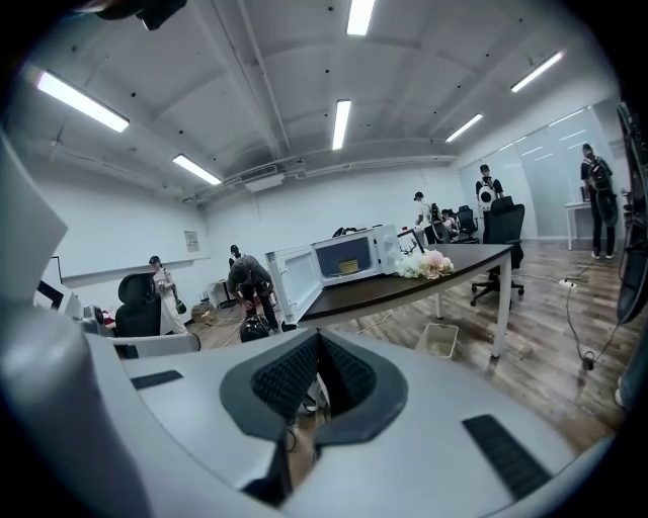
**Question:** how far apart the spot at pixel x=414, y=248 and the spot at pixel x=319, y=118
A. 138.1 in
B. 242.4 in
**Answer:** A

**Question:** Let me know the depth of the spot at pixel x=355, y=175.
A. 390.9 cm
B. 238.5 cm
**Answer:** A

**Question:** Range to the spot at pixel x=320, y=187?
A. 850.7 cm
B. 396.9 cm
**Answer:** B

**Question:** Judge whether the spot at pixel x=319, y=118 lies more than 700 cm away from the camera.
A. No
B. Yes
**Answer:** A

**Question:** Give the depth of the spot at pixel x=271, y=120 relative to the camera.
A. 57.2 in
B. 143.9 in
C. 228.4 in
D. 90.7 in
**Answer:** D

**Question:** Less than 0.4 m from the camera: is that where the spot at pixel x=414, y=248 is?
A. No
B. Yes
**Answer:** A

